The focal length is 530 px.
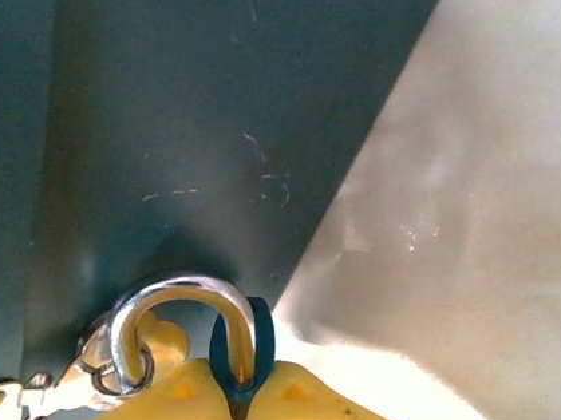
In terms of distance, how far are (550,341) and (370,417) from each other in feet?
0.094

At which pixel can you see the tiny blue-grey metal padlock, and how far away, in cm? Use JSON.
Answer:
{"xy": [245, 337], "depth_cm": 8.7}

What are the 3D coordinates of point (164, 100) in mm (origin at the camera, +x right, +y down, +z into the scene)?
(-14, -13, 62)

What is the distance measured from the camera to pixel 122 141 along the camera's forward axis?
6.2 cm

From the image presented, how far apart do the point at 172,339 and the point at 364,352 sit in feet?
0.125

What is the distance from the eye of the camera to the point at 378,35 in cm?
7.7

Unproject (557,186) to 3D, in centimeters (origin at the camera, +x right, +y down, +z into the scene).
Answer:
(3.7, -0.3, 7.4)

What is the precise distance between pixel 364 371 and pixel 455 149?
4.8 cm

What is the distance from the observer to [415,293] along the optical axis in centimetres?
9.3

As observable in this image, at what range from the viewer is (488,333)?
86 millimetres

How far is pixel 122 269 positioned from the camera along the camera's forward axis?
7.7cm

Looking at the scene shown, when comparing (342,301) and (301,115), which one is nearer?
(301,115)

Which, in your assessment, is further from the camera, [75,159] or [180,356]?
[180,356]

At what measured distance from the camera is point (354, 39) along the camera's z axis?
7.5 cm

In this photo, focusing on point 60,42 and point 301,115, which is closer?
point 60,42

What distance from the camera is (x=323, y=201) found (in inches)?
3.91

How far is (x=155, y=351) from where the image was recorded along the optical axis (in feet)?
0.290

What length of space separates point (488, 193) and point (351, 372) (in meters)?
0.048
